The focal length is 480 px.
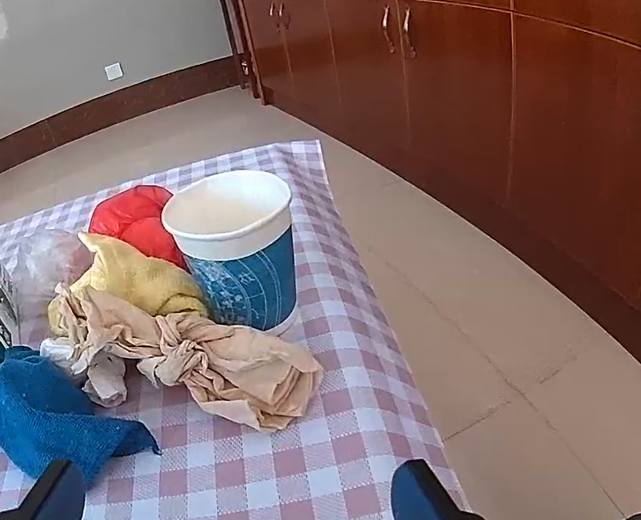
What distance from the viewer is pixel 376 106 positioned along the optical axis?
138.1cm

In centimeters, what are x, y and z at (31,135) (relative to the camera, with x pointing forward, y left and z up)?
(221.9, 154.7, 75.9)

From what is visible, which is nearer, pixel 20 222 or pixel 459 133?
pixel 20 222

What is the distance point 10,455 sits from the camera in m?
0.198

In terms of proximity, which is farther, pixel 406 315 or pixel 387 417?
pixel 406 315

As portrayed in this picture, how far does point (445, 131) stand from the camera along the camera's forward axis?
1137 mm

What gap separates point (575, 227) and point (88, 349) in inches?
35.71

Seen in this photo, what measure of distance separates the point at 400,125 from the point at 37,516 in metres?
1.352

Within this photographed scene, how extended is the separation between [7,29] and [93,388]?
255.6 cm

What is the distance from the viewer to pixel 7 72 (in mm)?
1990

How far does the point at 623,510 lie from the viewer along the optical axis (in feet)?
1.813

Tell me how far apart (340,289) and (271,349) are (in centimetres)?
9.9

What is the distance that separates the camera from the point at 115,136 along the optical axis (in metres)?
2.260

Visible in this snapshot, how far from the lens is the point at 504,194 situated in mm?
1029

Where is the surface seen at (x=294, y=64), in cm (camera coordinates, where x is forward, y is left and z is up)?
(176.0, 7.5, 77.4)

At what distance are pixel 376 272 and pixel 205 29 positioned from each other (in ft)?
6.635

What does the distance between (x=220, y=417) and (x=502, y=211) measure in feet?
3.230

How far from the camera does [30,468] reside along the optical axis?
19.4cm

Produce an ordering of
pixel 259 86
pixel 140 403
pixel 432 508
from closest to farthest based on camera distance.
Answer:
pixel 432 508 → pixel 140 403 → pixel 259 86

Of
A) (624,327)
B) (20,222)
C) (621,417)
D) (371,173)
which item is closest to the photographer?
(20,222)

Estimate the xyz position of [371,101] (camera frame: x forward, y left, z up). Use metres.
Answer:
(1.397, -0.166, 0.487)

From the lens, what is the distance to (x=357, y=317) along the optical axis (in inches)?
11.67
